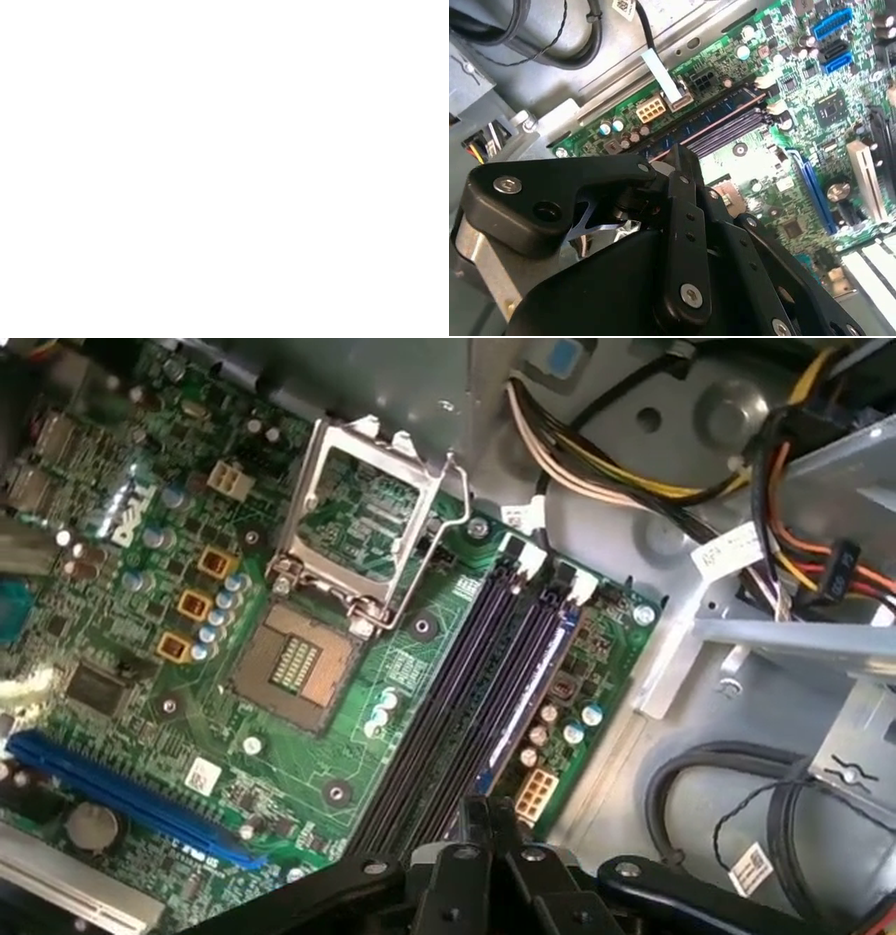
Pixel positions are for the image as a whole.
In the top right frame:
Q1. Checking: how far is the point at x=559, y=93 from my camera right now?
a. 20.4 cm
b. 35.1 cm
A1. a

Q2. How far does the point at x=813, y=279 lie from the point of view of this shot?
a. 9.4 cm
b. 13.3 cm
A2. a

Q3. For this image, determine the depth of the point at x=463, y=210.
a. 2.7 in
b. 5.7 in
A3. a

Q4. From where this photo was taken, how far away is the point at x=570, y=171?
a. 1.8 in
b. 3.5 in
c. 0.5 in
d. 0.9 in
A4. b

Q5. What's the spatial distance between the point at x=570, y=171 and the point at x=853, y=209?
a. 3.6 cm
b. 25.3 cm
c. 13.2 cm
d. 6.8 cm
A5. b

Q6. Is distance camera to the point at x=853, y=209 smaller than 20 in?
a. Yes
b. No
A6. a

